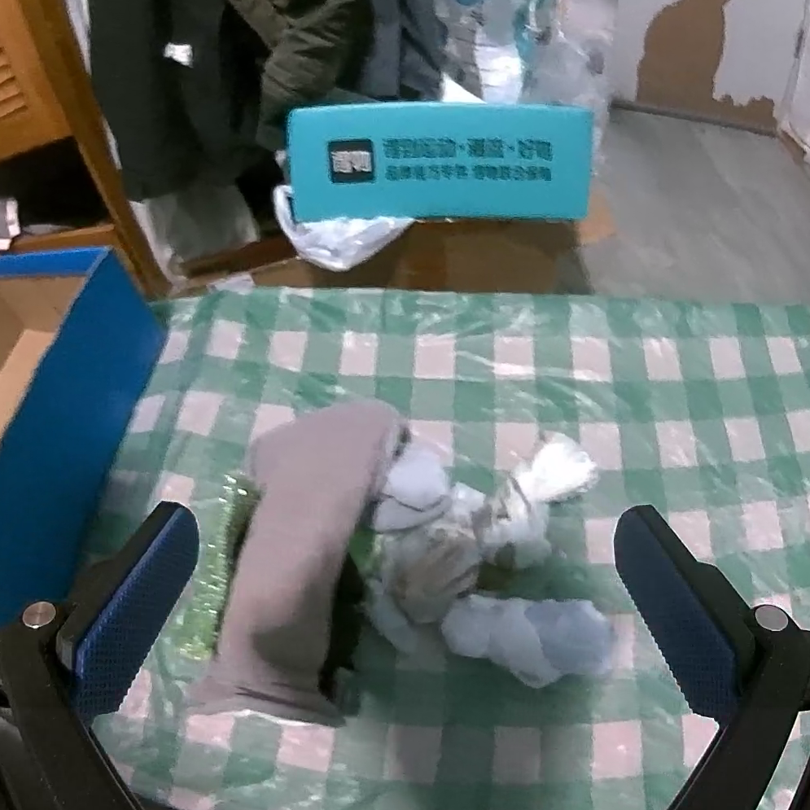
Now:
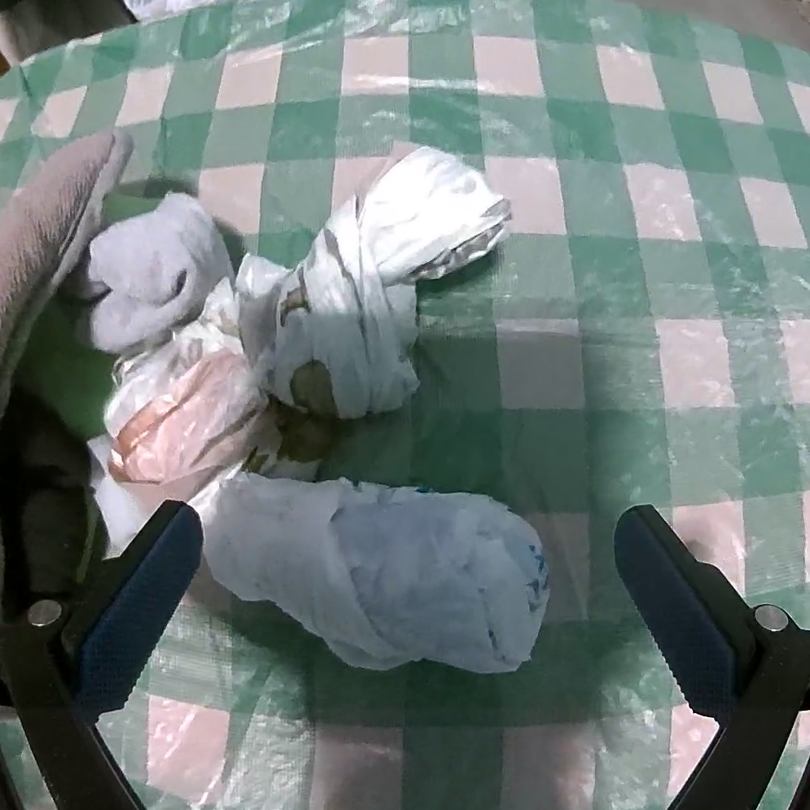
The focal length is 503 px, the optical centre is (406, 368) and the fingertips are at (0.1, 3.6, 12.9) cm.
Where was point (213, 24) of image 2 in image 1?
[404, 308]
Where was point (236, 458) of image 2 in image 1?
[466, 589]
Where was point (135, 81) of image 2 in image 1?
[349, 340]
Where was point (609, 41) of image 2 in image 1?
[651, 335]
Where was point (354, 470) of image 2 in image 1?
[518, 592]
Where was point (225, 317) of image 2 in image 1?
[464, 520]
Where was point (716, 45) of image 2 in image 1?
[719, 321]
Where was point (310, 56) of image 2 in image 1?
[473, 346]
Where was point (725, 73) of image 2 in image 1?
[723, 343]
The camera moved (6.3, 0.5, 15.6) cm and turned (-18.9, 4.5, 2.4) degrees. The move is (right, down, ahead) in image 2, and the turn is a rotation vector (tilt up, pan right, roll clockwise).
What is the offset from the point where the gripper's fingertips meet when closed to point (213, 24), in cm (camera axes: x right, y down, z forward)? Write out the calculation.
Same point in image 1: (404, 308)
Lens distortion: too large to triangulate
Depth by eye: about 20.0 cm
Right of the camera: about -9.9 cm
Down from the camera: about -17.7 cm
Offset = (right, down, depth) - fingertips = (-9.9, -17.7, 20.0) - (0.1, 3.6, 12.9) = (-10.0, -21.3, 7.1) cm
Between the fingers? no
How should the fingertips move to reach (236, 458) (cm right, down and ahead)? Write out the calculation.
Same point in image 1: (466, 589)
Lens distortion: too large to triangulate
Depth by eye: about 13.5 cm
Right of the camera: about -4.8 cm
Down from the camera: about 2.5 cm
Offset = (right, down, depth) - fingertips = (-4.8, 2.5, 13.5) - (0.1, 3.6, 12.9) = (-4.9, -1.1, 0.6) cm
Between the fingers? maybe
